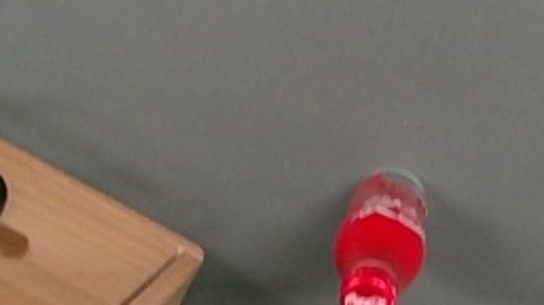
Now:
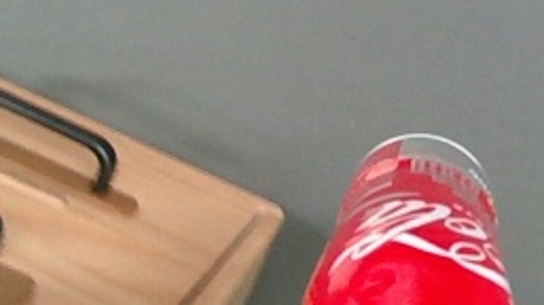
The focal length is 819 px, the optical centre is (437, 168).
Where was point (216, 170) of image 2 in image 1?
[135, 203]
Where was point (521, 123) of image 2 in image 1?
[468, 177]
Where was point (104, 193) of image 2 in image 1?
out of view
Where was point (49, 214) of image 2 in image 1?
out of view
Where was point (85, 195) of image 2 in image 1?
out of view
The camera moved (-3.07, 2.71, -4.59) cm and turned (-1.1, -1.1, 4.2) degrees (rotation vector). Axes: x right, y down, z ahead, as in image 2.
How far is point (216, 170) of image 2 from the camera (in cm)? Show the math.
Same point in image 1: (135, 203)
Lens distortion: small
Without the rotation = (135, 203) rotated by (1.1, 1.1, -4.2) degrees = (156, 208)
Shift in x = 156 − 216 = -60 px
Pixels from centre = 156 − 437 = -281 px
Depth = (focal length × move right − pixels from centre × move ahead) ÷ shift = (819 × (-3.07) − (-281) × (-4.59)) ÷ (-60) = (-2514.33 − 1289.79) ÷ (-60) = -3804.12 ÷ (-60) = 63.4 cm
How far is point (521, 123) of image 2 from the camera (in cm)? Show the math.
Same point in image 1: (468, 177)
Lens distortion: small
Without the rotation = (468, 177) rotated by (1.1, 1.1, -4.2) degrees = (484, 158)
Shift in x = 484 − 521 = -37 px
Pixels from centre = 484 − 437 = 47 px
Depth = (focal length × move right − pixels from centre × move ahead) ÷ shift = (819 × (-3.07) − 47 × (-4.59)) ÷ (-37) = (-2514.33 − (-215.73)) ÷ (-37) = -2298.6 ÷ (-37) = 62.1 cm
